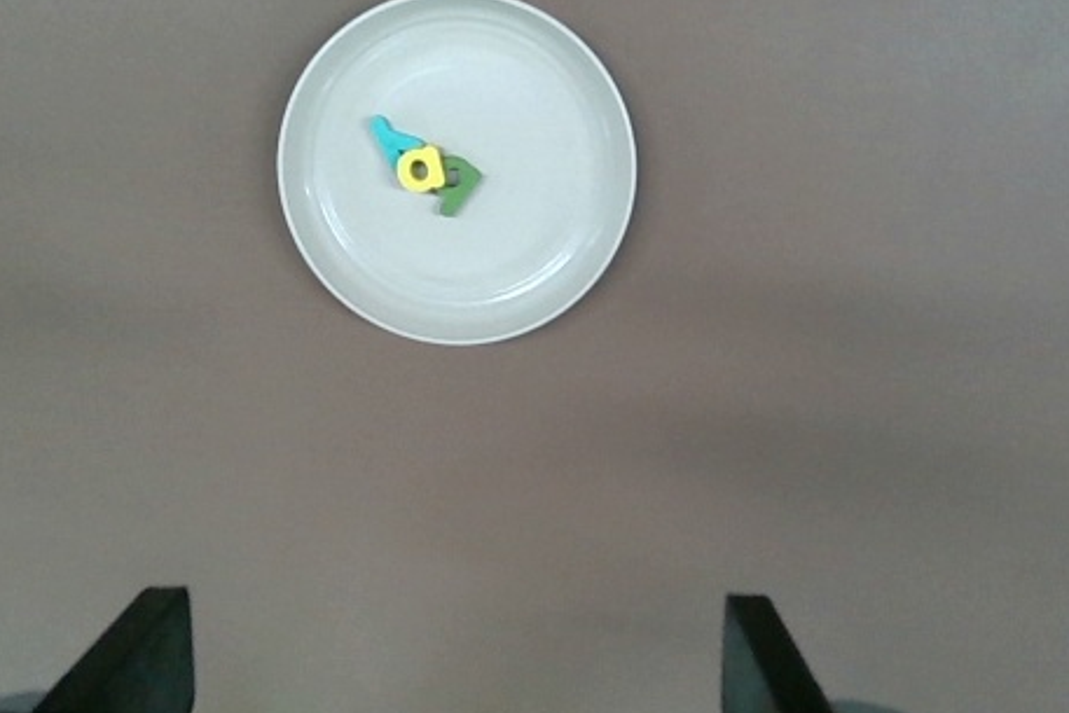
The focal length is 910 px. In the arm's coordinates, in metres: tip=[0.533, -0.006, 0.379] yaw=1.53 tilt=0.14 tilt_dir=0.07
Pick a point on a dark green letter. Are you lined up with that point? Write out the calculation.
Dark green letter: pixel (464, 195)
Going straight down, the gripper lands at: (490, 225)
Error right in the picture ~ -0.015 m
Error up in the picture ~ 0.018 m
Picture right, in the arm's axes = (cos(yaw), sin(yaw)) = (cos(1.53), sin(1.53)) = (0.041, 0.999)
Picture up, in the arm's axes = (-sin(yaw), cos(yaw)) = (-0.999, 0.041)
Move = error right * picture right + error up * picture up = -0.015 * (0.041, 0.999) + 0.018 * (-0.999, 0.041) = (-0.019, -0.014) m
New position = tip + move = (0.533, -0.006) + (-0.019, -0.014) = (0.514, -0.020) m
Distance to move = sqrt((-0.019)**2 + (-0.014)**2) = 0.024 m
Lined up (within 0.02 m)? 0.024 >= 0.02, so no
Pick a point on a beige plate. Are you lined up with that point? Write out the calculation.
Beige plate: pixel (532, 97)
Going straight down, the gripper lands at: (490, 225)
Error right in the picture ~ 0.024 m
Error up in the picture ~ 0.074 m
Picture right, in the arm's axes = (cos(yaw), sin(yaw)) = (cos(1.53), sin(1.53)) = (0.041, 0.999)
Picture up, in the arm's axes = (-sin(yaw), cos(yaw)) = (-0.999, 0.041)
Move = error right * picture right + error up * picture up = 0.024 * (0.041, 0.999) + 0.074 * (-0.999, 0.041) = (-0.073, 0.027) m
New position = tip + move = (0.533, -0.006) + (-0.073, 0.027) = (0.460, 0.021) m
Distance to move = sqrt((-0.073)**2 + 0.027**2) = 0.078 m
Lined up (within 0.02 m)? 0.078 >= 0.02, so no
